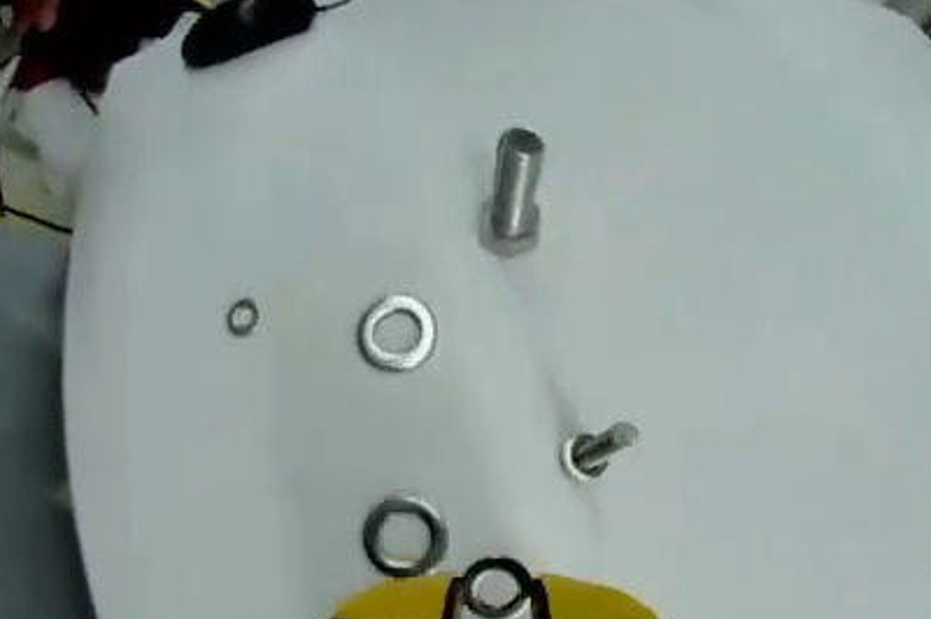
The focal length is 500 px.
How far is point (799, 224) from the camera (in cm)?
25.0
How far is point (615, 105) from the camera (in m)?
0.273
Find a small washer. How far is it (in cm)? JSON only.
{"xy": [399, 306], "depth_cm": 22.3}
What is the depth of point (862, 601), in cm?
17.9
